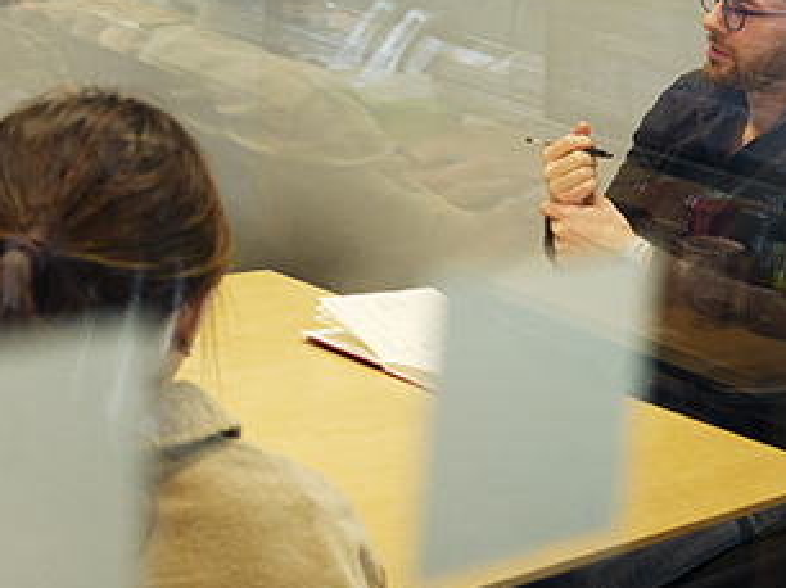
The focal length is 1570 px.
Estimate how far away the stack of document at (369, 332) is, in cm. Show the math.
Edge pixels: (308, 338), (444, 338)
Actual span ≈ 15.2 cm
Apparent span = 444 - 308 = 136 px
Depth = focal length * actual span / apparent span = 1570 * 15.2 / 136 = 175.5 cm
